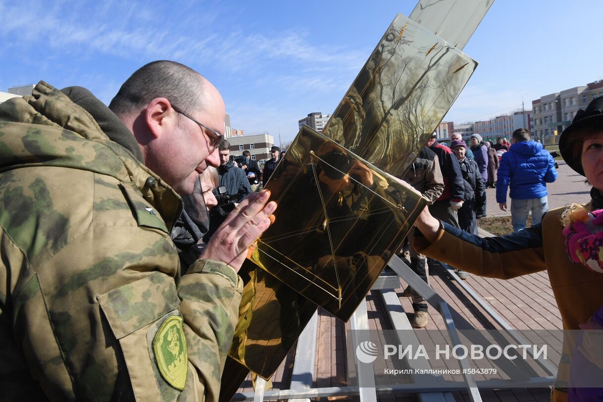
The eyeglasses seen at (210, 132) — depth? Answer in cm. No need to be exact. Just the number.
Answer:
114
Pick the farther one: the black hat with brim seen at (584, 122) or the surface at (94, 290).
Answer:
black hat with brim seen at (584, 122)
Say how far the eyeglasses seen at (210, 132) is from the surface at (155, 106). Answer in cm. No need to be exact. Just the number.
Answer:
13
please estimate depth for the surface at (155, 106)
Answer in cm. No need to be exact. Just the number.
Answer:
110
